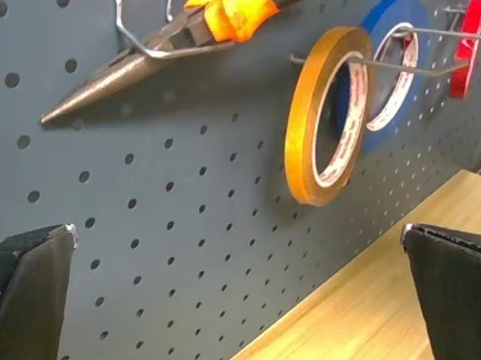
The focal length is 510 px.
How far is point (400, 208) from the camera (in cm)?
52.6
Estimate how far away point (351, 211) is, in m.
0.44
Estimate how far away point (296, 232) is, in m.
0.38
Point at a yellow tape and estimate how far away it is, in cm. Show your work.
Location: (315, 188)
Opposite edges: (311, 203), (346, 28)
Size in pixels = √((346 - 311)² + (203 - 28)²) = 178 px
Real size ≈ 9.8 cm
Distance = focal length × real size / size in pixels = 510 × 9.8 / 178 = 28.1 cm
